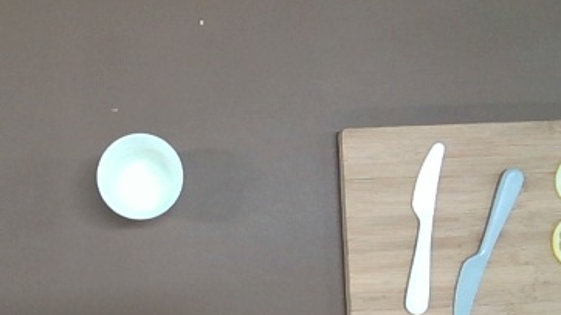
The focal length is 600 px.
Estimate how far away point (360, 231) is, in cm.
60.2
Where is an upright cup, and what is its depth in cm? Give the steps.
Pixel: (137, 176)
Edges: (96, 176), (183, 176)
Size in pixels = 183 - 96 = 87 px
Actual size ≈ 7.7 cm
Distance = focal length × actual size / size in pixels = 600 × 7.7 / 87 = 53.1 cm
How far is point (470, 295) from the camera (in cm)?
60.2
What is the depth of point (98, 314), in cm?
60.7
